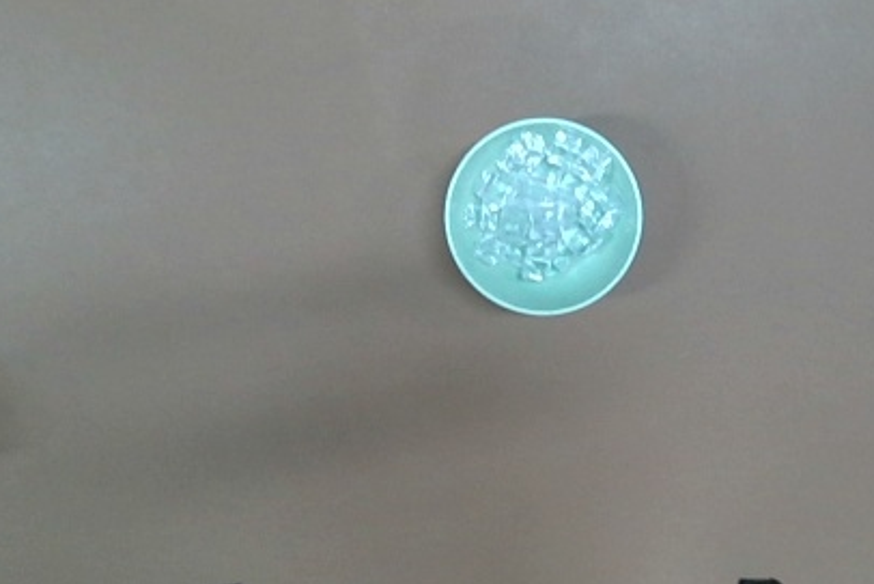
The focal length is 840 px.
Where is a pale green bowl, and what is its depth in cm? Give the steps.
Pixel: (593, 279)
Opposite edges: (544, 117), (544, 315)
Span in pixels = 315 − 117 = 198 px
Actual span ≈ 13.9 cm
Depth = focal length × actual span ÷ span in pixels = 840 × 13.9 ÷ 198 = 59.0 cm
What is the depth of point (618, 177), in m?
0.58
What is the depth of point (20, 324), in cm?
64.8
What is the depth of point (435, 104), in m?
0.60
